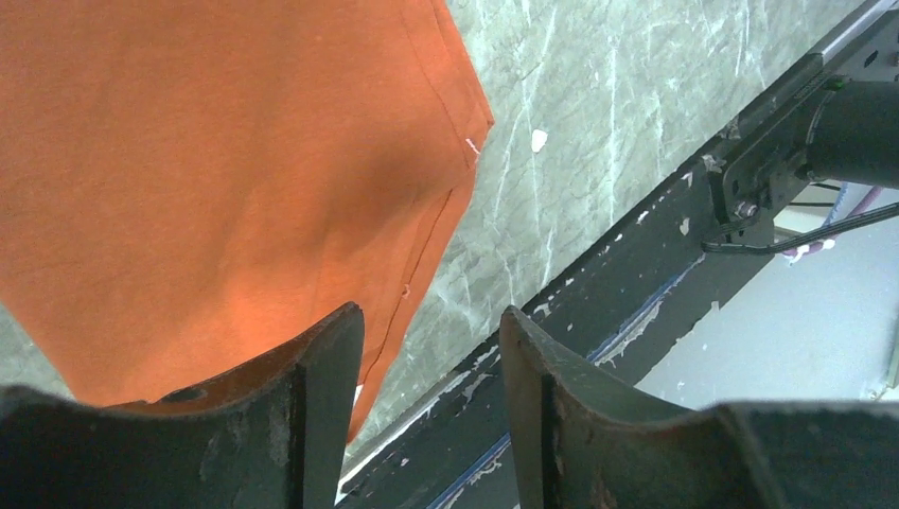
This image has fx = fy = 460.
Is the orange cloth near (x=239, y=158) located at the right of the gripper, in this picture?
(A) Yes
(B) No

B

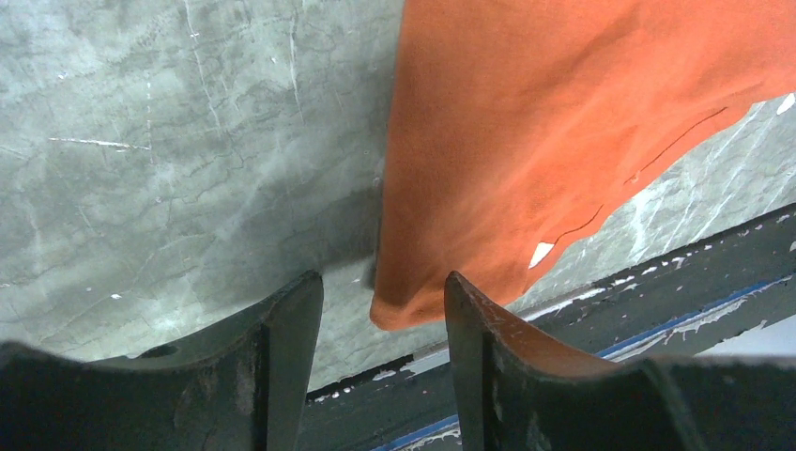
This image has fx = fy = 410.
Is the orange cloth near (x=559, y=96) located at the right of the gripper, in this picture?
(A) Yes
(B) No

A

